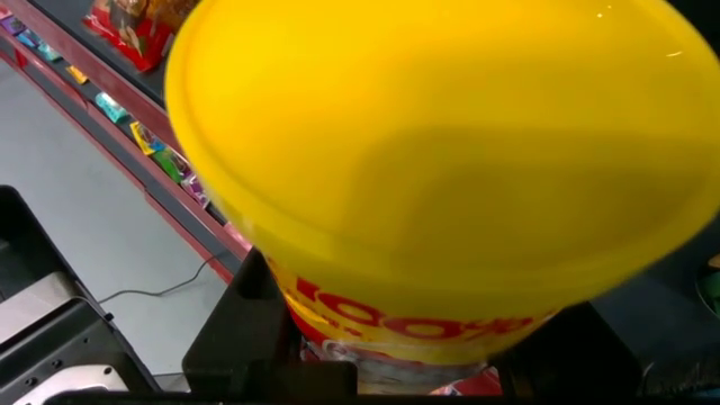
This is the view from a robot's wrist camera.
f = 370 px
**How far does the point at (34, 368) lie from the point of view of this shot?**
40 cm

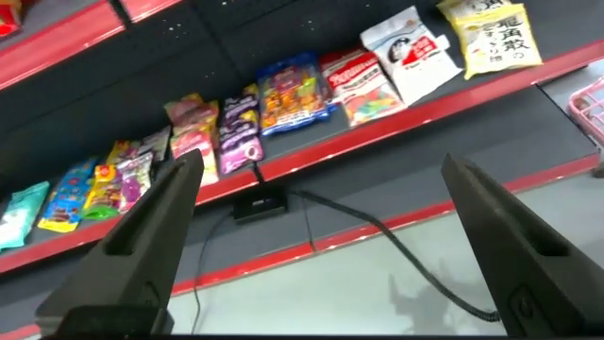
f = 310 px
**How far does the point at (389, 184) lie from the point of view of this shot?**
102 cm

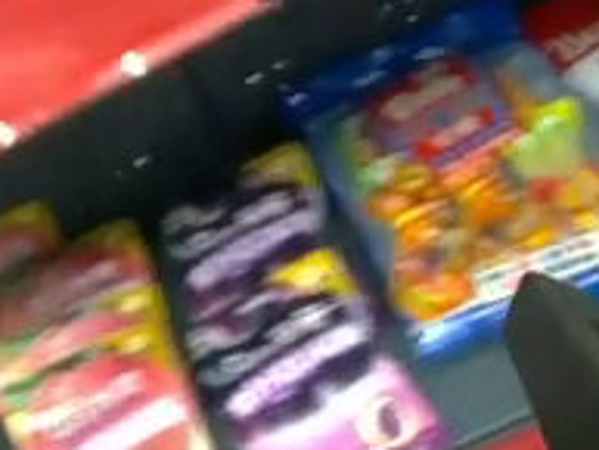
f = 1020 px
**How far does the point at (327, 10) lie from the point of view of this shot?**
73 cm

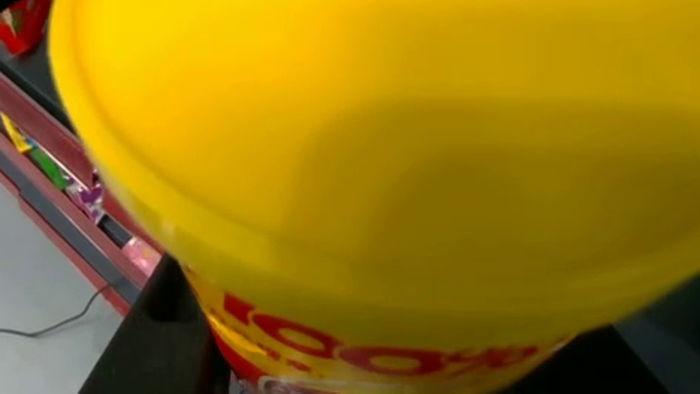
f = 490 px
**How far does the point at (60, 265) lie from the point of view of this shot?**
122 cm

